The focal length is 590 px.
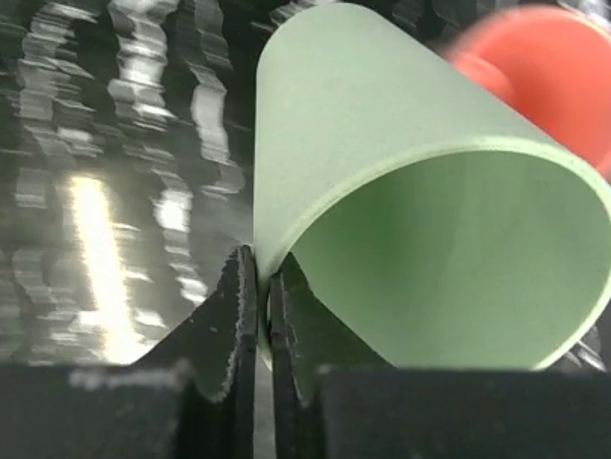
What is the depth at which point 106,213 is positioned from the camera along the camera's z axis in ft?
1.308

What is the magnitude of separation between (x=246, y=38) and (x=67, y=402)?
36.4 cm

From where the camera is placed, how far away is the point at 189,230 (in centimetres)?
40.3

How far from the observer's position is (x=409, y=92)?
0.131m

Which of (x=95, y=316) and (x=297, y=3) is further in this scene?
(x=95, y=316)

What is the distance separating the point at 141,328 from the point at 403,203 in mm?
280

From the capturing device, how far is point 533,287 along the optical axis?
0.497 feet

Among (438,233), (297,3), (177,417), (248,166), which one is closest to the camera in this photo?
(177,417)

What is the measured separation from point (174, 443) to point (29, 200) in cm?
40.2

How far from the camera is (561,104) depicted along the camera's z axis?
0.299 m

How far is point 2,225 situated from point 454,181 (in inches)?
13.16

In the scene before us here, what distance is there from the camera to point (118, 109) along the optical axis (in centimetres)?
38.0

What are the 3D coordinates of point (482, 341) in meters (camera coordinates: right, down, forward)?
(0.044, 0.028, 0.154)

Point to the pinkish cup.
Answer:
(552, 89)

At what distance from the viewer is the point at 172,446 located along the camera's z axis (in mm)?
37

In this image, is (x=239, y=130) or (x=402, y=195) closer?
(x=402, y=195)

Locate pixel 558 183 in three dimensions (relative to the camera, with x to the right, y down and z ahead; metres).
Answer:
(0.059, -0.011, 0.140)

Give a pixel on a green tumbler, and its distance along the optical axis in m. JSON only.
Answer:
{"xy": [432, 225], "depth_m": 0.187}

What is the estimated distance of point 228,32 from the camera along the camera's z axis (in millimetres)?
369
